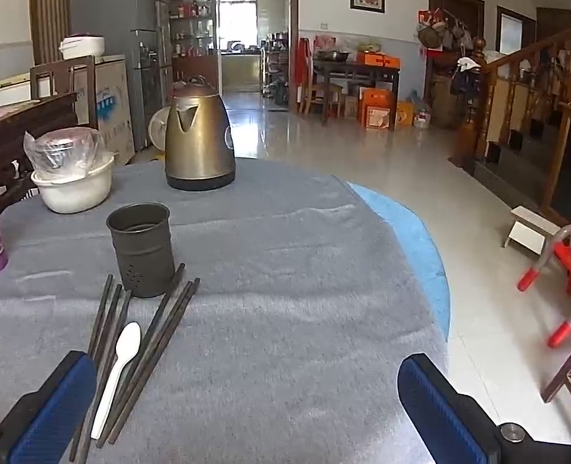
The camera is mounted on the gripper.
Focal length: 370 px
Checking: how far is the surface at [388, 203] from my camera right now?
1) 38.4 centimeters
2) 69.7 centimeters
2

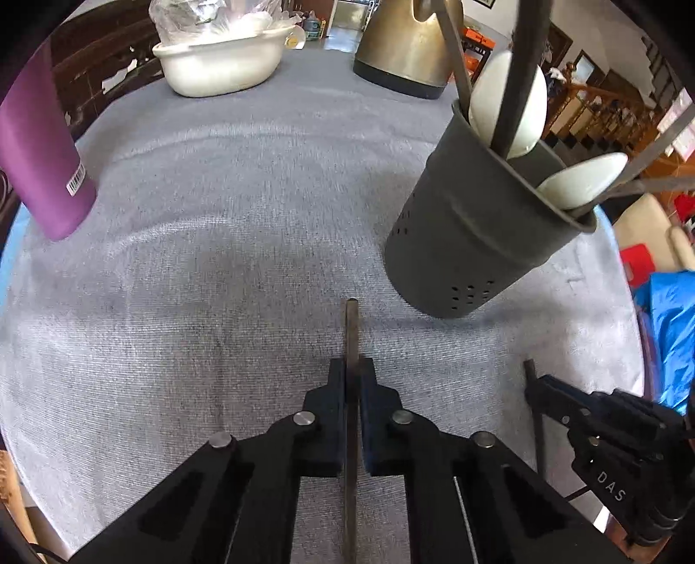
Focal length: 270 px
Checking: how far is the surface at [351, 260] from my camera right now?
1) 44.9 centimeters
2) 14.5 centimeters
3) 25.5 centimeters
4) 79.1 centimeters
2

